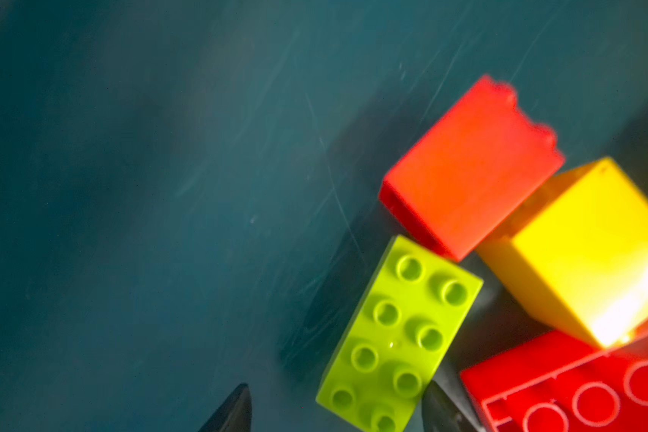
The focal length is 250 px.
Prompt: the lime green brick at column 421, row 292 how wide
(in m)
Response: 0.032 m

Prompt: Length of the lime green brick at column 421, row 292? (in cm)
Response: 6.2 cm

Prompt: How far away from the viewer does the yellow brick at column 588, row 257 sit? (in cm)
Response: 6.8 cm

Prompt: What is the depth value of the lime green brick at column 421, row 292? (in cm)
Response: 8.4 cm

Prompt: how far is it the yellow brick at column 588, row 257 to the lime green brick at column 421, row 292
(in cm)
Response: 4.4 cm

